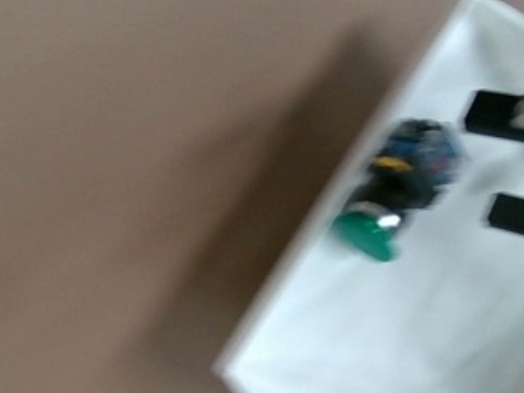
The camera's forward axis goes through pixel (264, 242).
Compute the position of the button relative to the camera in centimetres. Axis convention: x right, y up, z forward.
(7.2, 3.0, 36.7)
